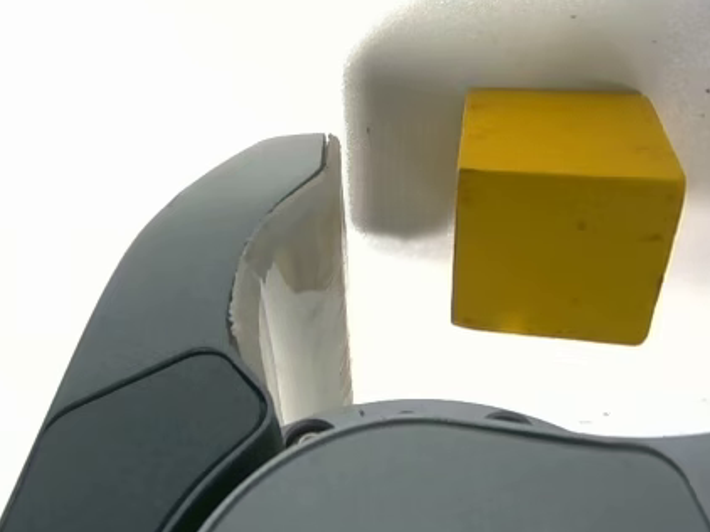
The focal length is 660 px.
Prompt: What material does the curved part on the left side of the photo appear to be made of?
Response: Apparently hard plastic

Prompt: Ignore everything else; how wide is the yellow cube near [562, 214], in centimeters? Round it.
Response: ~4 cm

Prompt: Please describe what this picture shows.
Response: A yellow cube rests on a white surface beside the dark grey finger and body of a gripper.

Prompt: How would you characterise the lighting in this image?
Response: Very bright, with overexposed areas

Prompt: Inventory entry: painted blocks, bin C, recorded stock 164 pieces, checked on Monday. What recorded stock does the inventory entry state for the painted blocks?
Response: 164 pieces

